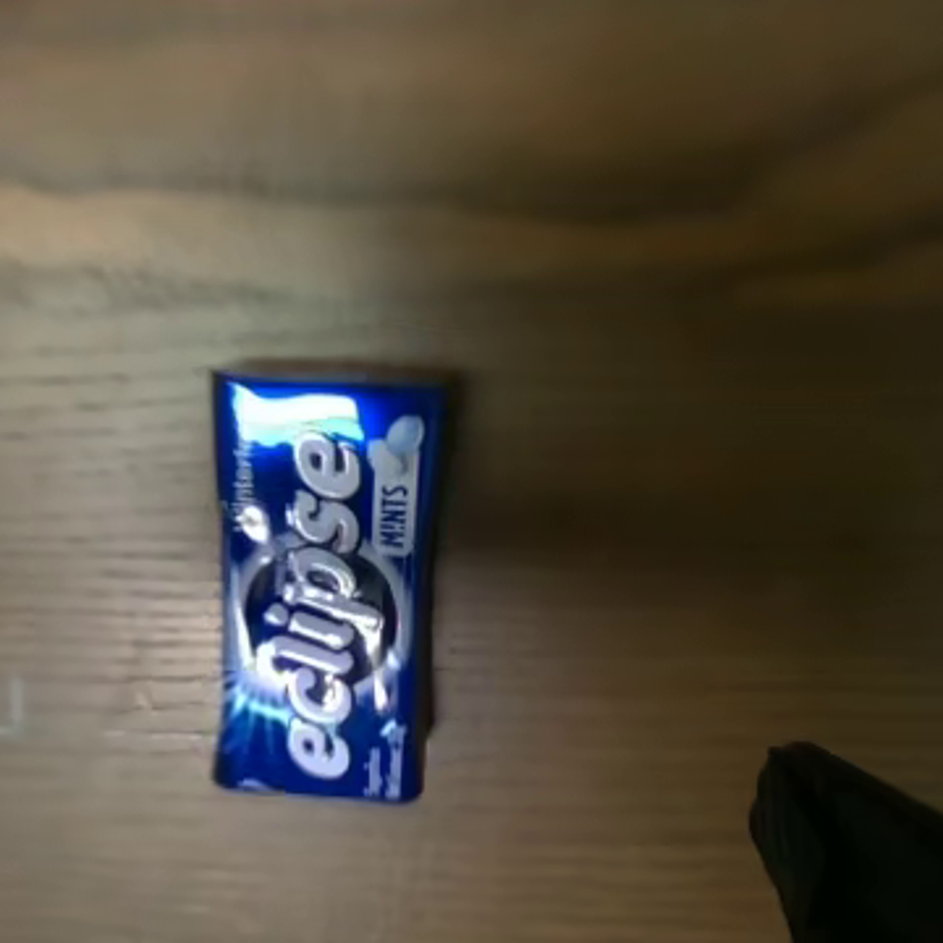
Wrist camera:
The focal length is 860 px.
Estimate the actual length of the dark blue mint box. Answer in m. 0.074 m
Tell me how wide the dark blue mint box is. Answer in m. 0.035 m
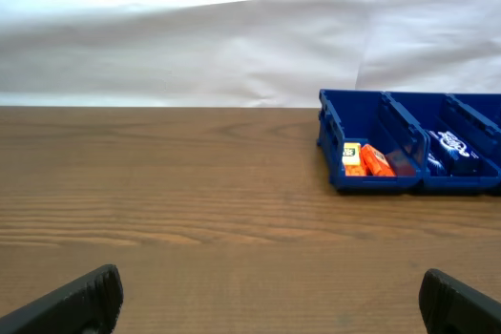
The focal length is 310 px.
Estimate the actual length of the blue-wrapped candy at (460, 160). Answer in m. 0.083 m
